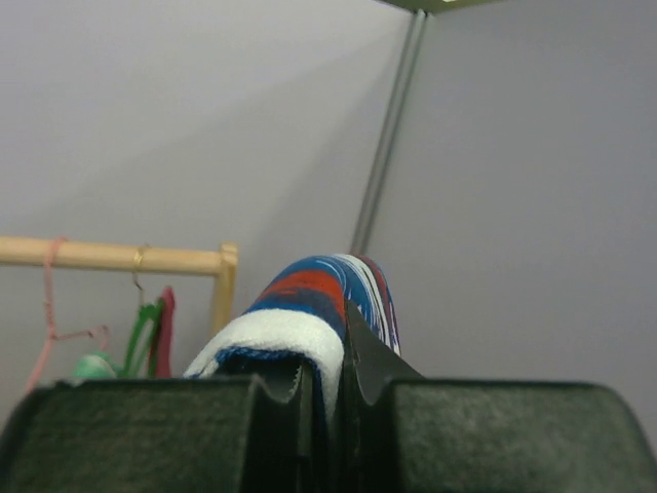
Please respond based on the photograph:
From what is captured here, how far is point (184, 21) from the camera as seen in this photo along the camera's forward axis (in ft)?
1.940

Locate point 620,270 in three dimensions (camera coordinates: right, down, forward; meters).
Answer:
(0.317, 0.022, 0.437)

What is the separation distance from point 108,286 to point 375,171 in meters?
0.537

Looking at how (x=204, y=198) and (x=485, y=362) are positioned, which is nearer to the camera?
(x=485, y=362)

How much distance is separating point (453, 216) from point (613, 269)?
0.256 metres

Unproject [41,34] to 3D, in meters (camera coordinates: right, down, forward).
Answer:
(-0.386, -0.287, 0.527)

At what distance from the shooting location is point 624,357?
42.3 cm

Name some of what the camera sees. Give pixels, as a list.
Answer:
- fabric (323, 293)

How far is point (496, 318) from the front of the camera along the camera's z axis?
0.564 metres

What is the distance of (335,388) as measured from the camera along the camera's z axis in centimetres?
8.6

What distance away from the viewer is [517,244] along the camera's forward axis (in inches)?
21.58

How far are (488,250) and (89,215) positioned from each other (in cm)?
62.1

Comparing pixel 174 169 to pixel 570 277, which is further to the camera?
pixel 174 169

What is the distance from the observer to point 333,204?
0.821m

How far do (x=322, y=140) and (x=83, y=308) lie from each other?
1.649 ft

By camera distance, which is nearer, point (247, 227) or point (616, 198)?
point (616, 198)

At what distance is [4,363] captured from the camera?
621mm

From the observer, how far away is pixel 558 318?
487 mm
